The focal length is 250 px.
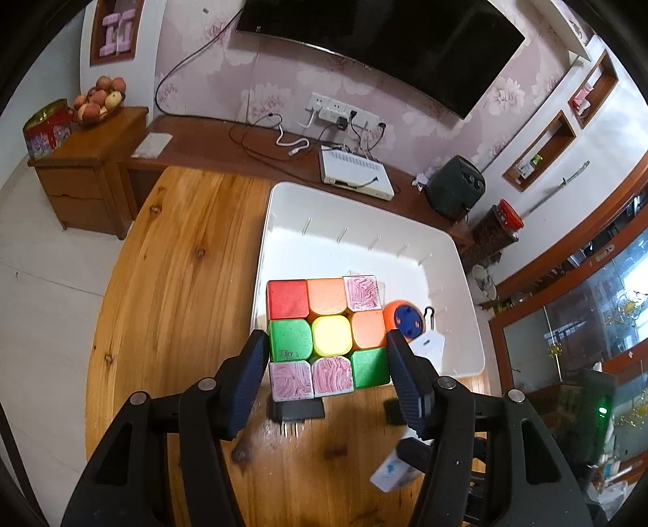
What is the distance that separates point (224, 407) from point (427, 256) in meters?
0.431

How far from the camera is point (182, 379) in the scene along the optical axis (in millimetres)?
222

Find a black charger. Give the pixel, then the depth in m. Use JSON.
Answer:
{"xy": [297, 409], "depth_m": 0.232}

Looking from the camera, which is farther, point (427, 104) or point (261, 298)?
point (427, 104)

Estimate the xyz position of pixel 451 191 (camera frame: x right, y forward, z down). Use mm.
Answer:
(621, 1065, -392)

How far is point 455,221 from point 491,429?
133.0cm

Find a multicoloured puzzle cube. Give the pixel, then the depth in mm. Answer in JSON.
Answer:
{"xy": [326, 334], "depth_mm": 103}

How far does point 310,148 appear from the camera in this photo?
3.326 feet

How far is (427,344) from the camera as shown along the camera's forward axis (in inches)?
11.79

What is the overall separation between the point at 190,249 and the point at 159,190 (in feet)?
0.446

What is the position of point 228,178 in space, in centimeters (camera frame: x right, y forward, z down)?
(-16.7, 38.7, -16.0)

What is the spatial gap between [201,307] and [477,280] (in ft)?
5.501

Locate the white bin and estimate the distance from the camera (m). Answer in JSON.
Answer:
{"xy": [364, 247], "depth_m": 0.413}

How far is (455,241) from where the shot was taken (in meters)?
1.176

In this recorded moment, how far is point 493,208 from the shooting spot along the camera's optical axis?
1148 mm

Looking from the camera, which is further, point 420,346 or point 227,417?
point 420,346

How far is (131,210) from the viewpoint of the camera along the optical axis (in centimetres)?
83.9

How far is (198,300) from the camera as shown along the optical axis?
10.78 inches

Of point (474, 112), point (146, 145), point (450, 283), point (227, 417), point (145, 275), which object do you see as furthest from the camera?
point (474, 112)

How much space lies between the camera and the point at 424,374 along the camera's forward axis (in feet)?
0.256
